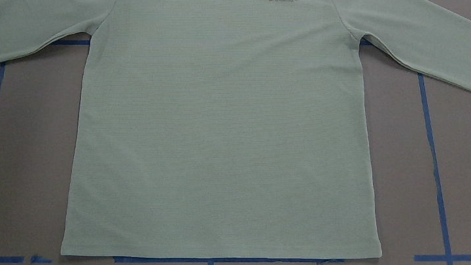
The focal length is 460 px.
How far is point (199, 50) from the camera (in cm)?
88.7
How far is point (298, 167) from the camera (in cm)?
81.4
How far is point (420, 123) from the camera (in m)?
0.85
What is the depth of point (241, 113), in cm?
84.7
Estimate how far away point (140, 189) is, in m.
0.79
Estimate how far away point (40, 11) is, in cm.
91.9
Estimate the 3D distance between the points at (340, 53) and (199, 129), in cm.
31.4
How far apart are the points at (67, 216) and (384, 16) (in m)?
0.71
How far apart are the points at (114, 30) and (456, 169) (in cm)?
68.9
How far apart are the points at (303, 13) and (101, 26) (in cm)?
40.3
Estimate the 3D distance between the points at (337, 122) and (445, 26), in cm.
30.6
